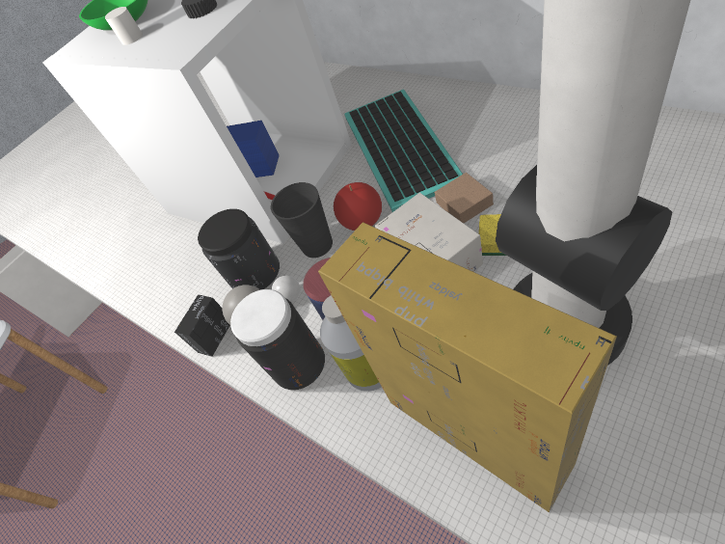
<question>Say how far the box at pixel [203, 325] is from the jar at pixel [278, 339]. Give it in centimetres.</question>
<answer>Estimated: 18.5 centimetres.</answer>
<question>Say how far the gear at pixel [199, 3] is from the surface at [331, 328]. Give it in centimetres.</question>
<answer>Estimated: 46.4 centimetres.</answer>
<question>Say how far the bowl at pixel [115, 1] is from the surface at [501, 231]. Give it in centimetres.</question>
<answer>Estimated: 67.5 centimetres.</answer>
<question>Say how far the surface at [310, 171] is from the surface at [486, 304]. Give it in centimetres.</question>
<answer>Estimated: 61.8 centimetres.</answer>
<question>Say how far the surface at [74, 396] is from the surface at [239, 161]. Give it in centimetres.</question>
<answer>Estimated: 153.0 centimetres.</answer>
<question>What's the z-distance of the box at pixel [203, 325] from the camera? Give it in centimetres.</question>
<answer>The box at pixel [203, 325] sits about 68.4 centimetres away.</answer>
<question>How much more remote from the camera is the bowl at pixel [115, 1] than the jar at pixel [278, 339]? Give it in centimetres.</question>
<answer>My estimate is 17.1 centimetres.</answer>
